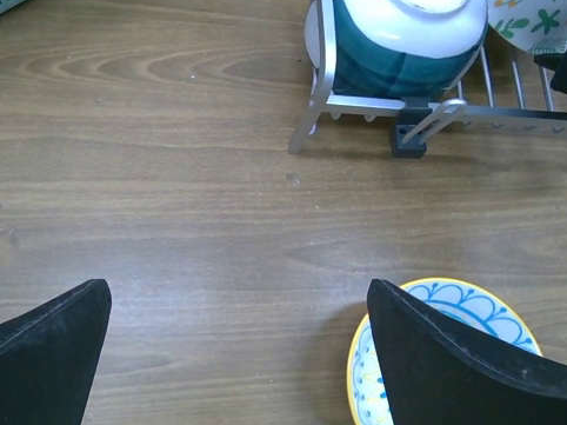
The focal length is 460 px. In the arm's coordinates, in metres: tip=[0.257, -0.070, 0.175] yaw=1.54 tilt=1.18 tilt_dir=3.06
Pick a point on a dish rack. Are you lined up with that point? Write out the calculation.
Dish rack: at (420, 119)
Spot straight below the gripper: (215, 335)
Offset right in the picture ≈ 0.122 m
Offset up in the picture ≈ 0.128 m
Picture right, in the arm's axes = (cos(yaw), sin(yaw)) = (cos(1.54), sin(1.54)) = (0.031, 1.000)
Picture up, in the arm's axes = (-sin(yaw), cos(yaw)) = (-1.000, 0.031)
Move = offset right · picture right + offset up · picture up = 0.122 · (0.031, 1.000) + 0.128 · (-1.000, 0.031) = (-0.124, 0.126) m
New position = tip + move = (0.257, -0.070) + (-0.124, 0.126) = (0.133, 0.056) m
Length of the move = √((-0.124)² + 0.126²) = 0.177 m
Lined up (within 0.02 m)? 0.177 ≥ 0.02, so no
